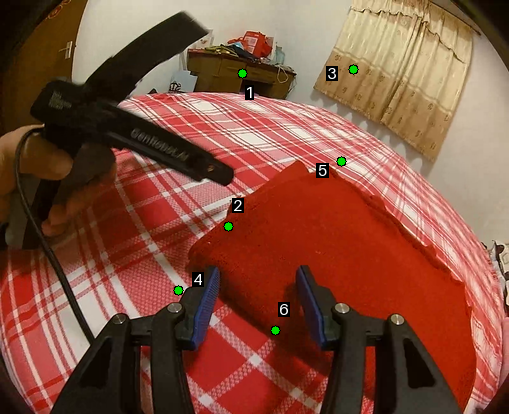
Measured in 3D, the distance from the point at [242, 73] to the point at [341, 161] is 1650 mm.
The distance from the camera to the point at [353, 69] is 1404 mm.
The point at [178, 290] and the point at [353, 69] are 2318 mm apart.
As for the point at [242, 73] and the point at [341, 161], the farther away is the point at [242, 73].
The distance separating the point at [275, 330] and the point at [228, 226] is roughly 77 mm.
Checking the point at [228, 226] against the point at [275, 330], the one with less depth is the point at [275, 330].
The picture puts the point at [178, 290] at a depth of 116 mm.
